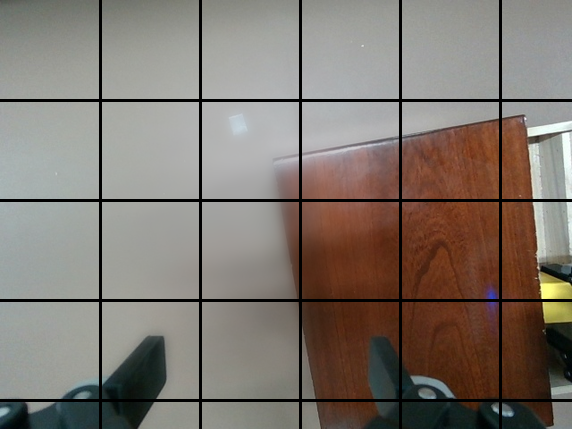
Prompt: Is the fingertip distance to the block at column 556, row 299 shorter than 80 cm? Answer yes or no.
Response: yes

